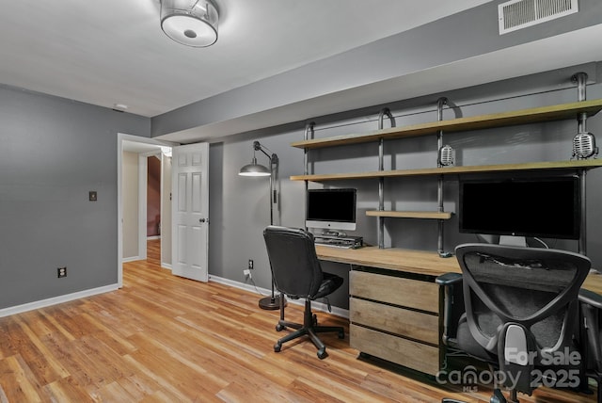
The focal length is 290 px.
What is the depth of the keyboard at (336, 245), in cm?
281.0
